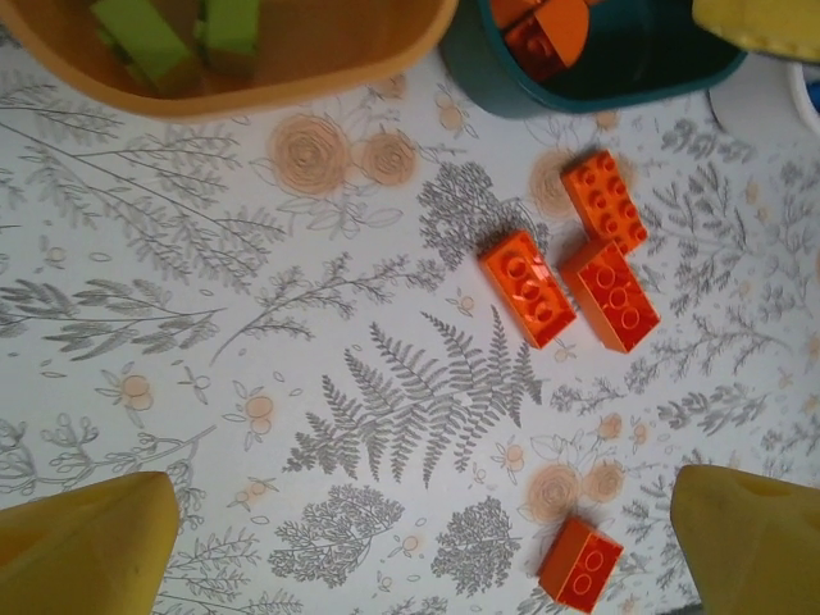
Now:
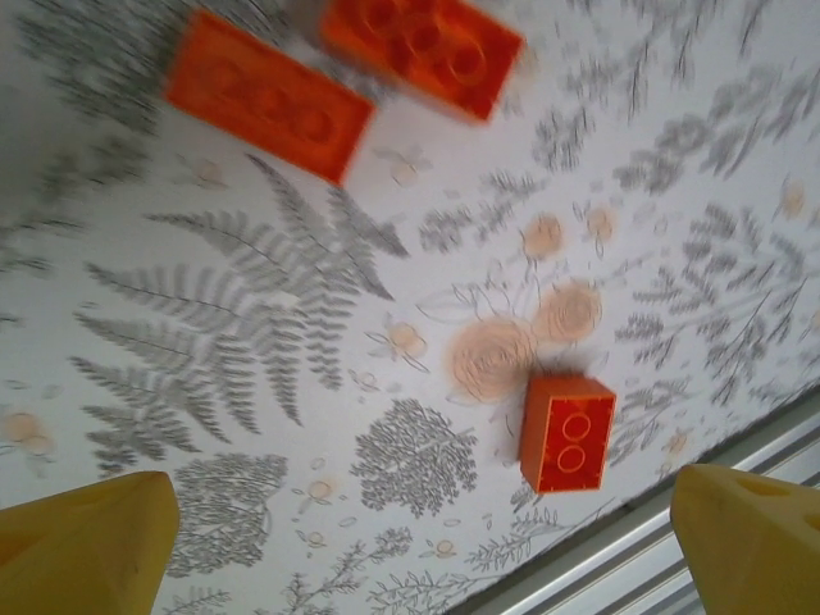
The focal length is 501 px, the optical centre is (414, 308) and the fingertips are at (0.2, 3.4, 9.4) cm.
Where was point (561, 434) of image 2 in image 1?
[584, 561]
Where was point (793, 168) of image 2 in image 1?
[739, 447]
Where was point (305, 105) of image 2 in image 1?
[544, 299]
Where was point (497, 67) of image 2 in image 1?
[642, 329]
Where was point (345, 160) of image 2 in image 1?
[550, 338]
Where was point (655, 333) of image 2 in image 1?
[642, 518]
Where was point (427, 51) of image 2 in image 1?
[616, 306]
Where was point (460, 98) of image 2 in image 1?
[620, 335]
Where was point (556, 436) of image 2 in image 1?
[582, 562]
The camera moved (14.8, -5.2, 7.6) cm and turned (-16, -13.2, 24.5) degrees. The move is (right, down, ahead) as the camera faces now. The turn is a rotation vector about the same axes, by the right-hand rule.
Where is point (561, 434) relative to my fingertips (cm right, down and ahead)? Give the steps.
In image 1: (584, 561)
Lens distortion: small
Corrected for the turn = (584, 561) rotated by (16, 13.2, -24.5) degrees = (773, 309)
Parallax in x = 773 - 561 = 212 px
Pixels from centre = 773 - 414 = 359 px
Depth = (focal length * move right - pixels from centre * move ahead) / parallax = (501 * 14.8 - 359 * 7.6) / 212 = (7414.8 - 2728.4) / 212 = 4686.4 / 212 = 22.1 cm
Right of the camera = (x - centre x) * depth / focal length = (561 - 414) * 22.1 / 501 = 6.5 cm
Down from the camera = (y - centre y) * depth / focal length = (434 - 308) * 22.1 / 501 = 5.6 cm
Offset = (right, down, depth) - fingertips = (6.5, 5.6, 22.1) - (0.2, 3.4, 9.4) = (6.3, 2.2, 12.7) cm
If I closed now, would that point be between the fingertips? no
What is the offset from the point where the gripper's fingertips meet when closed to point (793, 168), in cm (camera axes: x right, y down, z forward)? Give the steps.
In image 1: (739, 447)
Lens distortion: small
Corrected for the turn = (739, 447) rotated by (16, 13.2, -24.5) degrees = (939, 116)
Parallax in x = 939 - 793 = 146 px
Pixels from centre = 939 - 414 = 525 px
Depth = (focal length * move right - pixels from centre * move ahead) / parallax = (501 * 14.8 - 525 * 7.6) / 146 = (7414.8 - 3990) / 146 = 3424.8 / 146 = 23.5 cm
Right of the camera ~ 18.1 cm
Down from the camera ~ -6.6 cm
Offset = (right, down, depth) - fingertips = (18.1, -6.6, 23.5) - (0.2, 3.4, 9.4) = (17.9, -10.0, 14.1) cm
If I closed now, would that point be between the fingertips? no
